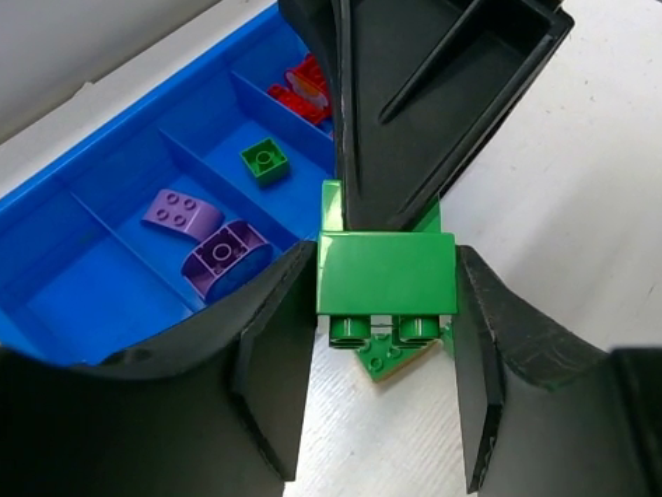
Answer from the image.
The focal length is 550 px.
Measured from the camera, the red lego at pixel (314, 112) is 51 centimetres away.
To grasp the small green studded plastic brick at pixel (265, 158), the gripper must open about 3 centimetres.
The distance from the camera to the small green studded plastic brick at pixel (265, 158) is 49 centimetres.
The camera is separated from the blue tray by 44 centimetres.
